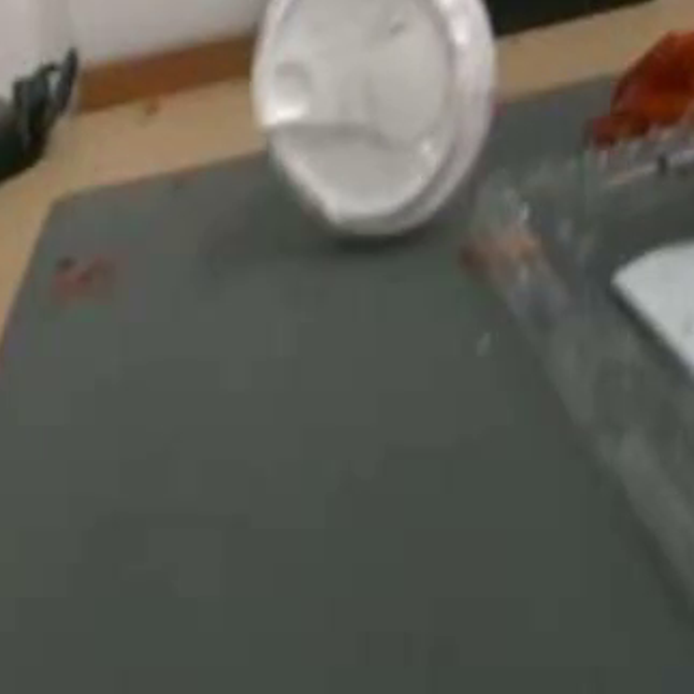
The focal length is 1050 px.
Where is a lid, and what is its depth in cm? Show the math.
Location: (372, 54)
Edges: (254, 71), (495, 71)
Apparent span = 495 - 254 = 241 px
True span ≈ 8.6 cm
Distance = focal length × true span / apparent span = 1050 × 8.6 / 241 = 37.5 cm
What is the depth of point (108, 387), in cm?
34.3
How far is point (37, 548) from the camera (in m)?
0.269
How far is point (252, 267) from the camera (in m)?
0.408
